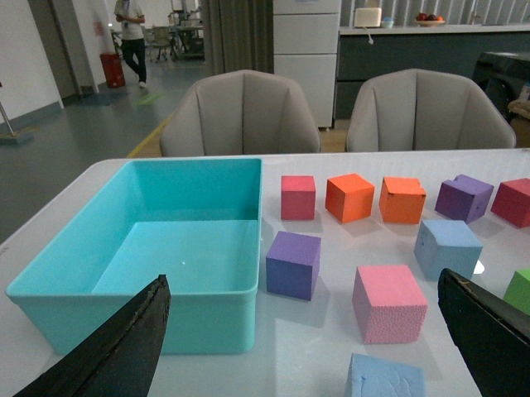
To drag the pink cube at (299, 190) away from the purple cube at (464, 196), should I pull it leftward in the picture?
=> yes
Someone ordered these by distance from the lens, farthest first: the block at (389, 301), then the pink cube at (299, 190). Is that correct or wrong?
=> wrong
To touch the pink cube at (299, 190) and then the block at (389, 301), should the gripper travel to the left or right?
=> right
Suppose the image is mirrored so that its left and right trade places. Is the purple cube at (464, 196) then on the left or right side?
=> left
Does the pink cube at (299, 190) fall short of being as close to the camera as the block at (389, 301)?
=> yes
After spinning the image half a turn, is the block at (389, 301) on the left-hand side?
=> yes
